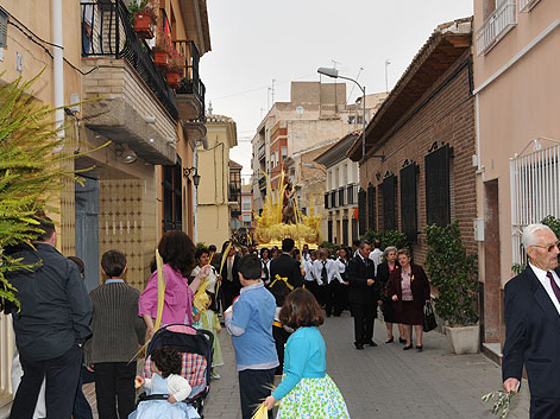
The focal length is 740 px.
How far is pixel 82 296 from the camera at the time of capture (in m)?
5.66

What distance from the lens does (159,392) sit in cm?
569

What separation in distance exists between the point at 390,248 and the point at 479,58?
377 cm

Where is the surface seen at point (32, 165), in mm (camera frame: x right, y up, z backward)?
(-1135, 202, -3440)

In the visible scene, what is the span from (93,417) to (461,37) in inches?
343

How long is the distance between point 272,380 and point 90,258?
756 centimetres

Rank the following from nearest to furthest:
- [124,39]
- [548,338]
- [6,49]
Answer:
[548,338], [6,49], [124,39]

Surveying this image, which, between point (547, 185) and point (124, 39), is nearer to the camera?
point (547, 185)

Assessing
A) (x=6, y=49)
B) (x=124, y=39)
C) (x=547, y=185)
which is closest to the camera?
(x=6, y=49)

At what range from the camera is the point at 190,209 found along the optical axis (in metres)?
26.3

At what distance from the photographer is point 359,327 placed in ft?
43.1

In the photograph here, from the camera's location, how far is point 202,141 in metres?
26.2

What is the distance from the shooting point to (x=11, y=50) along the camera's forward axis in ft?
24.8

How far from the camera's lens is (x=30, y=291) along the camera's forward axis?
5.55 metres

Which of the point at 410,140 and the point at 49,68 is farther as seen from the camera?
the point at 410,140

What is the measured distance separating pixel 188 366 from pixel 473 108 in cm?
819

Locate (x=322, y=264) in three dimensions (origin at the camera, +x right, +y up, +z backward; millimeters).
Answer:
(1076, -1373, -18633)

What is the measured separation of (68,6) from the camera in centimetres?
960

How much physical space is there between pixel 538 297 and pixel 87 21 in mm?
8487

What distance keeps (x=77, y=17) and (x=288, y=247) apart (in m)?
4.49

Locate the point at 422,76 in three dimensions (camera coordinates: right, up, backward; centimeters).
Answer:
(295, 275, -1525)

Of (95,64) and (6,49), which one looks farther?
(95,64)

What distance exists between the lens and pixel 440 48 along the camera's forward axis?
13167 millimetres
